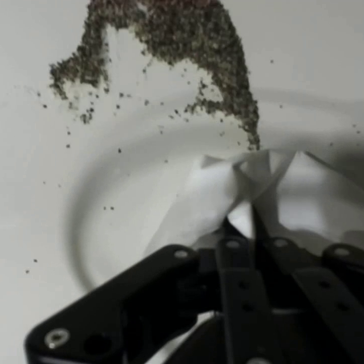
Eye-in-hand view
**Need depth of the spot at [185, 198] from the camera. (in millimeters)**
148 mm.

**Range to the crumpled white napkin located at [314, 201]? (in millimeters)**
147 mm.

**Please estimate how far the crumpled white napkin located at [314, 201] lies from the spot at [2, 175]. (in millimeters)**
129 mm.

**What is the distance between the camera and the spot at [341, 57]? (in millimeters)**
166 mm.

